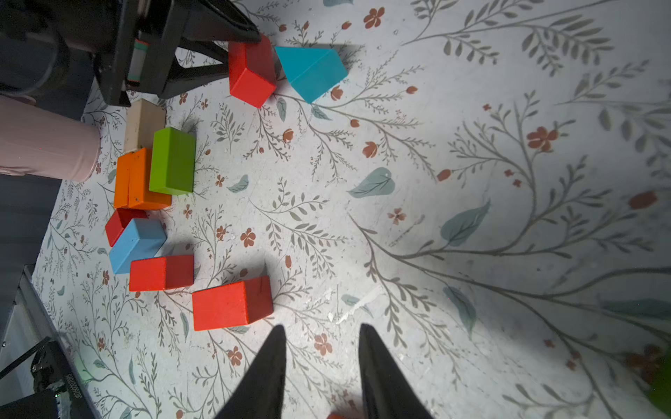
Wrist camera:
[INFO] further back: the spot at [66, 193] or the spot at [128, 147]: spot at [66, 193]
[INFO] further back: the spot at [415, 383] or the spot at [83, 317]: spot at [83, 317]
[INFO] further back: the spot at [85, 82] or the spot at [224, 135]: spot at [85, 82]
